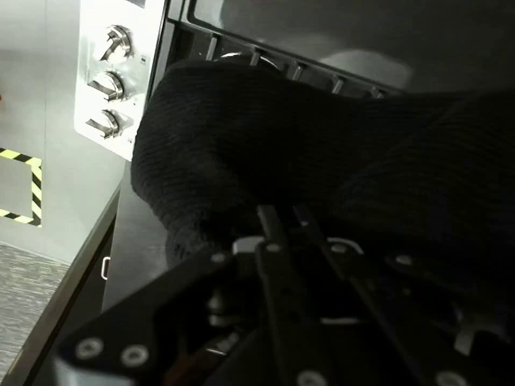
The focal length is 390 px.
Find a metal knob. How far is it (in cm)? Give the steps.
Position in the image: (106, 83)
Edge pixels: (98, 76), (121, 97)
Size in pixels = √((121 − 98)² + (97 − 76)²) = 31 px
Actual size ≈ 4.8 cm
Depth = focal length × actual size / size in pixels = 390 × 4.8 / 31 = 60.4 cm
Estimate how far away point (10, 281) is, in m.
2.635
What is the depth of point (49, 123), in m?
1.835
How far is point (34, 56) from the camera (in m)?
1.650
